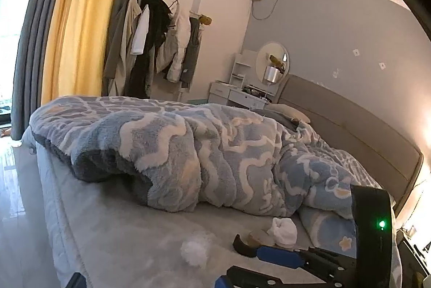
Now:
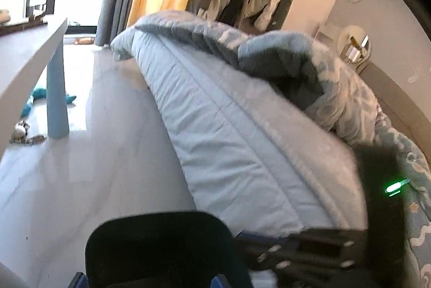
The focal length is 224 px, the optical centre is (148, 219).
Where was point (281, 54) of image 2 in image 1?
[90, 157]
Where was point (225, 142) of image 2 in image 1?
[61, 270]
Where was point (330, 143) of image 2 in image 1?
[165, 246]
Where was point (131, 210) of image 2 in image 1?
out of view
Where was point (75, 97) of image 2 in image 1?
out of view
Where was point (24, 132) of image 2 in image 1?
out of view
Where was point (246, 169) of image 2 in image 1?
out of view
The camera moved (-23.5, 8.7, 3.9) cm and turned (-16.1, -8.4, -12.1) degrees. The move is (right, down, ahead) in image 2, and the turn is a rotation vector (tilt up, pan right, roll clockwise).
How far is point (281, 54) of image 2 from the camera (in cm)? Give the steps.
Same point in image 1: (90, 157)
Lens distortion: too large to triangulate
Estimated depth ≈ 24.7 cm
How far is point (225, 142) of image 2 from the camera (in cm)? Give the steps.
Same point in image 1: (61, 270)
Lens distortion: too large to triangulate
Estimated depth ≈ 35.3 cm
